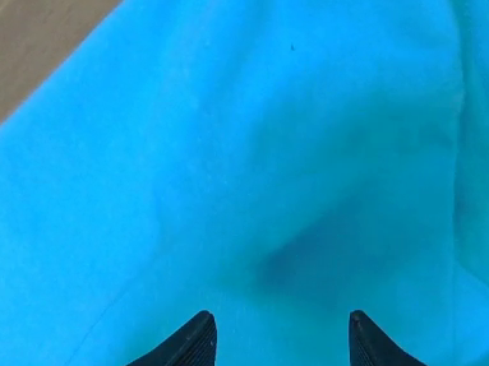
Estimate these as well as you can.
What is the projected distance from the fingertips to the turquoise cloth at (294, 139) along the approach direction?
1.8 inches
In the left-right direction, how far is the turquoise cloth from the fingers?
right by 0.2 inches
